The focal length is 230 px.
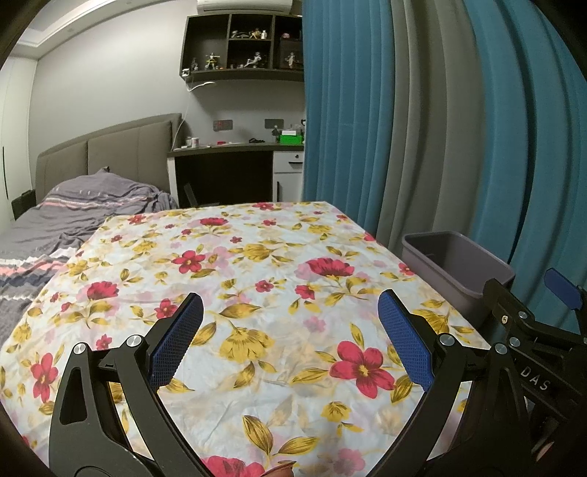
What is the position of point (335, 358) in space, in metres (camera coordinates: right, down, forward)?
(0.053, 0.146, 0.229)

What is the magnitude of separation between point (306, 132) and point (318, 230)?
1.029 meters

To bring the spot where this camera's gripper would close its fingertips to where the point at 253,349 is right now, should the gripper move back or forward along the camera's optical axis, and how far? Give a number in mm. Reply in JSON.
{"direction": "forward", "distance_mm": 108}

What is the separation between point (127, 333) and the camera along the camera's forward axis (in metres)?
0.224

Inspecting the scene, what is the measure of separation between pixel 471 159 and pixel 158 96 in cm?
219.8

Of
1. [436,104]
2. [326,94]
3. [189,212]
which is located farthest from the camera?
[326,94]

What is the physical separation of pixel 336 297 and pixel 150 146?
5.801 ft

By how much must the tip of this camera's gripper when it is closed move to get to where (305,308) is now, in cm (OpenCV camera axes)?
(2.1, 7.2, 17.8)

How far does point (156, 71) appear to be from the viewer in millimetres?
1333

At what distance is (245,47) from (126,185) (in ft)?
4.733

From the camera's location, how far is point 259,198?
5.384ft

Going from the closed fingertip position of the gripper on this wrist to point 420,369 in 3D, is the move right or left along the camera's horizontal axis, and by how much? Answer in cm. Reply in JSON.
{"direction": "right", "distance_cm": 4.6}

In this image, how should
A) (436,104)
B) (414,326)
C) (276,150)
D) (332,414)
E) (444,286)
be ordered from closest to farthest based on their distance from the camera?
(414,326), (332,414), (444,286), (436,104), (276,150)

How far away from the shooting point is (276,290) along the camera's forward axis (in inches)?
13.59

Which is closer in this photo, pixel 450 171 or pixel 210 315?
pixel 210 315

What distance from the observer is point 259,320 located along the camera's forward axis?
28.4 cm

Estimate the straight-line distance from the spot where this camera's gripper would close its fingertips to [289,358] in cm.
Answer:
14.6

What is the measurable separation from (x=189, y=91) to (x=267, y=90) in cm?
71.0

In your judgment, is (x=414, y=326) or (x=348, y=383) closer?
(x=414, y=326)

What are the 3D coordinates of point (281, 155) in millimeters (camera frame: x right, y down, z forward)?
(-59, -523, 1442)

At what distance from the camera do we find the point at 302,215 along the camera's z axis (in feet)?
2.151

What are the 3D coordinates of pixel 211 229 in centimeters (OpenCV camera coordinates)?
(-20.1, -1.0, 54.5)

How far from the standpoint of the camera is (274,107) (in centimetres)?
179.7

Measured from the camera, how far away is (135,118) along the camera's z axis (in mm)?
1464

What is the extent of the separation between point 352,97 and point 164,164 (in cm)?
139.7

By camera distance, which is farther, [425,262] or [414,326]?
[425,262]

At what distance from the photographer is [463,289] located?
0.888 feet
